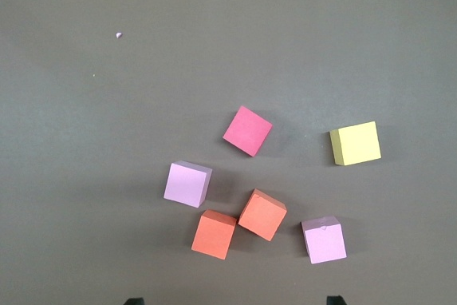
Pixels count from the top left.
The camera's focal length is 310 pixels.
Reading the picture like a line of English text, which of the purple block at (323, 231) or the pink block at (247, 132) would you reach last?
The purple block
If I drag the pink block at (247, 132) straight toward the purple block at (323, 231), which way does it move in the image, left or right?
Right
Using screen coordinates where y increases downward, is the dy needed to move a cursor from the pink block at (247, 132) to the orange block at (263, 214) negative or positive?
Positive
